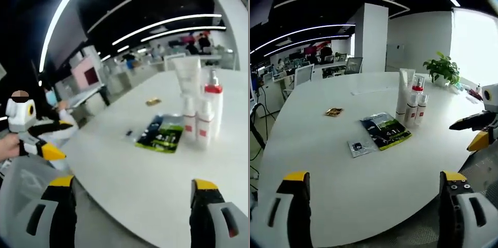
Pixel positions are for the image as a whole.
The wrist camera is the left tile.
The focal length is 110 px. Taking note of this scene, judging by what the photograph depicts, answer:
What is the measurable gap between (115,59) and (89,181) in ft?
17.799

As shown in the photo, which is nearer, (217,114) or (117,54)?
(217,114)

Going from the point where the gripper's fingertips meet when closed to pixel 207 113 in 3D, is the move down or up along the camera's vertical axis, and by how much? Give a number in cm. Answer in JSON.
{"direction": "up", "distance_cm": 8.1}

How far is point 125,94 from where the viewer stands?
0.763 m

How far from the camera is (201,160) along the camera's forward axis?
0.173m

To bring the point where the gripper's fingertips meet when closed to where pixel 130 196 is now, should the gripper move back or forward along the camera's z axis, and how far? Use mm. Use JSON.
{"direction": "forward", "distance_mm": 57}

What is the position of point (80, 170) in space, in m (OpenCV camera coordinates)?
(-0.136, 0.142, 0.302)

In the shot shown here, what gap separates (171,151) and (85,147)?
317mm

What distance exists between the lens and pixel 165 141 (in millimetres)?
259

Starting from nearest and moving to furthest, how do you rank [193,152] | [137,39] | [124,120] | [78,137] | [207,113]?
[207,113] < [193,152] < [124,120] < [78,137] < [137,39]

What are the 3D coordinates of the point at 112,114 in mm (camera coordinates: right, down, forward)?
(-58, -46, 551)

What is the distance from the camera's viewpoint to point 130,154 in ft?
0.917

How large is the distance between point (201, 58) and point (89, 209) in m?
2.649

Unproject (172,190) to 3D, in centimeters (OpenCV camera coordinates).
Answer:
(8.6, 11.8, 15.6)

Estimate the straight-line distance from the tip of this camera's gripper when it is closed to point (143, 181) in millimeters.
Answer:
94

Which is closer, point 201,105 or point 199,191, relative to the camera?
point 199,191

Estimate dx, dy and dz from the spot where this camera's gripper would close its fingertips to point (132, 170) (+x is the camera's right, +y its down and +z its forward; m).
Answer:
(0.000, 0.043, 0.109)

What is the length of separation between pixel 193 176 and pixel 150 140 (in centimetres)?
15.1

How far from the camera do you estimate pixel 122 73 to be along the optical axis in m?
3.175

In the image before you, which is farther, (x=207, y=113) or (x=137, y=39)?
(x=137, y=39)

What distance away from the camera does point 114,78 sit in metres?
3.490

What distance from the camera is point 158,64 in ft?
7.612

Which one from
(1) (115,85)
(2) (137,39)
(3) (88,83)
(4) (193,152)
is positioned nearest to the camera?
(4) (193,152)

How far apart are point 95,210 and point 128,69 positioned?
10.539 ft

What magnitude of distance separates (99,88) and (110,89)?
3274 mm

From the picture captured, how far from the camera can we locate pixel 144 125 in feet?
1.176

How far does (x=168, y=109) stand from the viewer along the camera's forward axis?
0.385 m
